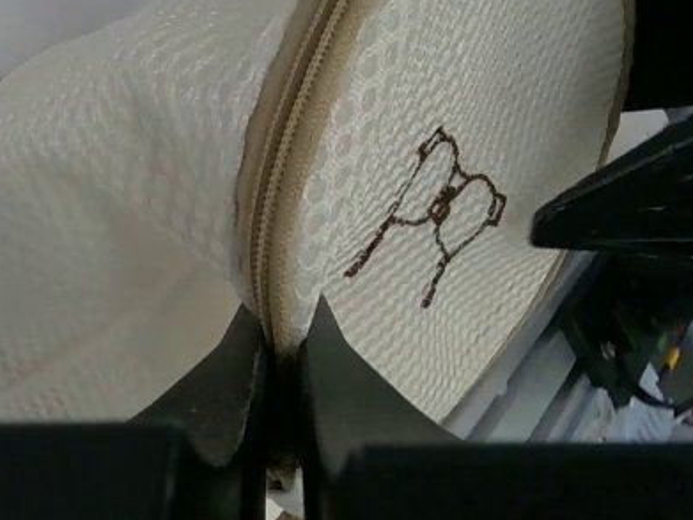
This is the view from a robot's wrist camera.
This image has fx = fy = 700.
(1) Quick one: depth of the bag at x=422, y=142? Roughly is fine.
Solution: about 15 centimetres
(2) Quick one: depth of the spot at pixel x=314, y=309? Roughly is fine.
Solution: about 12 centimetres
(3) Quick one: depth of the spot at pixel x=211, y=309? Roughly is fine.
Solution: about 14 centimetres
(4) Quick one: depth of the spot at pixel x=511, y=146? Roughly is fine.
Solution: about 18 centimetres
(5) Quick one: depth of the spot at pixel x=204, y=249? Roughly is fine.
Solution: about 12 centimetres
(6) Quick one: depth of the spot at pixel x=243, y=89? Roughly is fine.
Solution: about 11 centimetres
